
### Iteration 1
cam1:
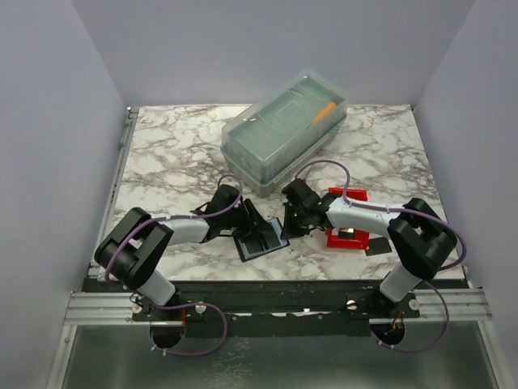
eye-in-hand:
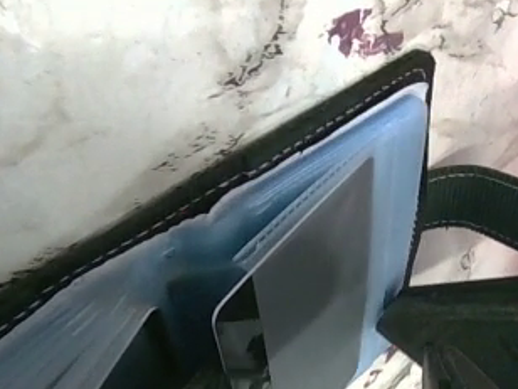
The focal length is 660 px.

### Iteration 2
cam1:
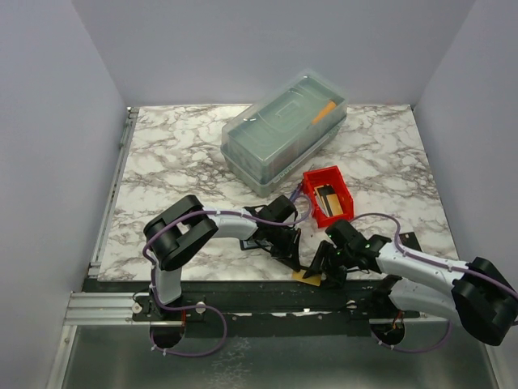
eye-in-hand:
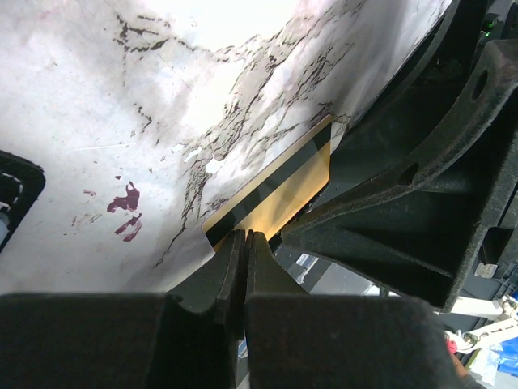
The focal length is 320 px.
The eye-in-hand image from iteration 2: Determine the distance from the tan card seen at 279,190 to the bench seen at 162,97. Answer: Looks like 8.9 centimeters.
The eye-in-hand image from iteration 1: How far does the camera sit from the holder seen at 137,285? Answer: Somewhere near 11.8 centimeters.

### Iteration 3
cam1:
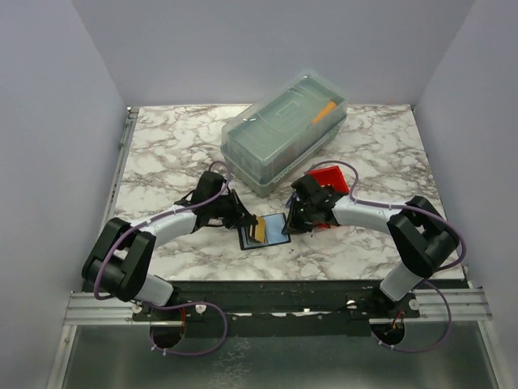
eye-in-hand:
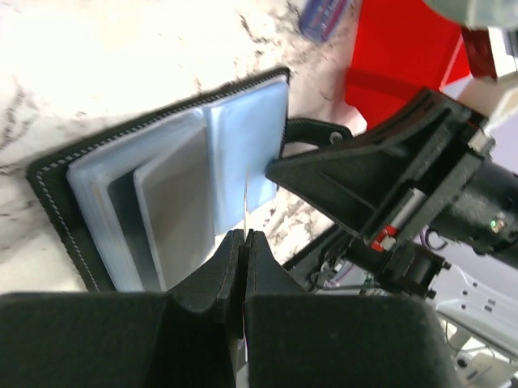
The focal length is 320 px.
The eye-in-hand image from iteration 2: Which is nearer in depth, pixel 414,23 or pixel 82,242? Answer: The nearer one is pixel 82,242.
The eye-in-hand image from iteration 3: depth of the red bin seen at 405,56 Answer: It's roughly 24.3 centimeters from the lens.
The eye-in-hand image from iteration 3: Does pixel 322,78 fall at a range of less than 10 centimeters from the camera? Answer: nope
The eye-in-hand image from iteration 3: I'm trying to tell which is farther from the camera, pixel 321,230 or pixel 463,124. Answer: The farther one is pixel 321,230.
